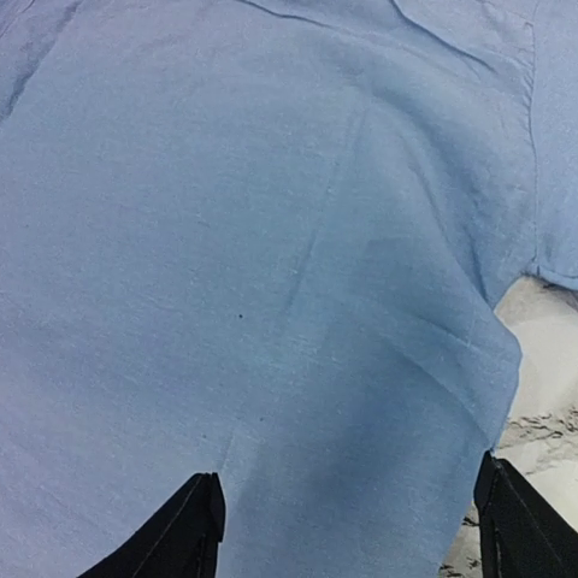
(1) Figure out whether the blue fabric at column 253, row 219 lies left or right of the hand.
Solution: left
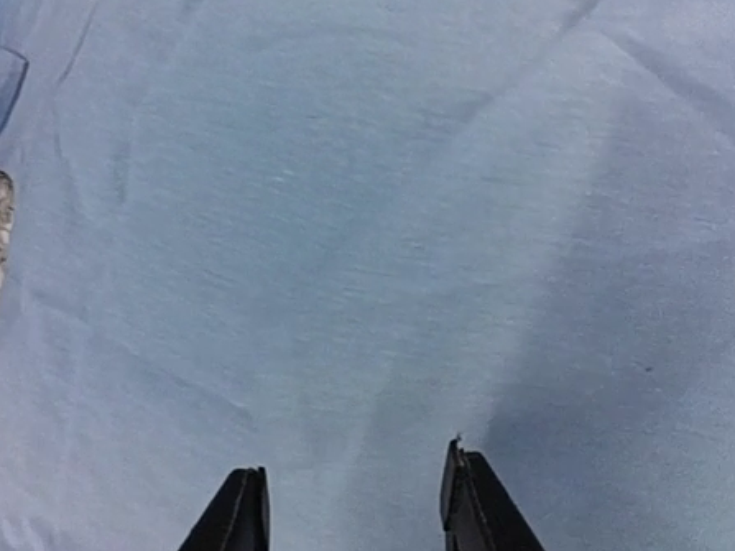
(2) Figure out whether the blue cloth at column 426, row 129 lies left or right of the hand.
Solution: right
